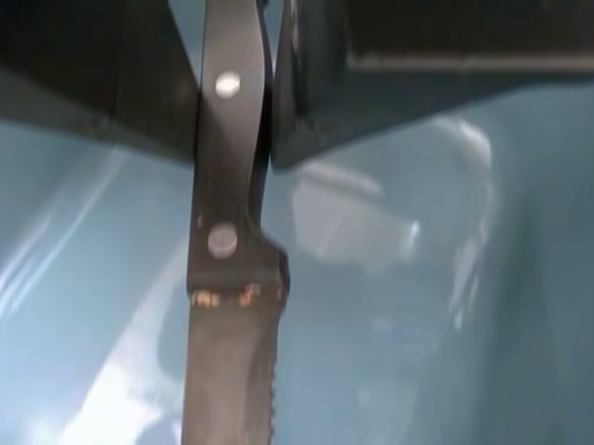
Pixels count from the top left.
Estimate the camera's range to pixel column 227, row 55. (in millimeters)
about 94 mm
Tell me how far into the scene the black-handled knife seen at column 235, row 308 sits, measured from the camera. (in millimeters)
about 82 mm
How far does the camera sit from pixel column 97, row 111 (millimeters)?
about 54 mm
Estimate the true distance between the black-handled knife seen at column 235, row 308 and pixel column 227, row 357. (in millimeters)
about 10 mm
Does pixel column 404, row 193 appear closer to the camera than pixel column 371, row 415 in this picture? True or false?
false
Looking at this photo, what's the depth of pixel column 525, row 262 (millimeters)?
about 129 mm
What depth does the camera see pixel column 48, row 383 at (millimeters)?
about 122 mm
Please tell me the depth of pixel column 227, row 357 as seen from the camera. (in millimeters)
about 79 mm
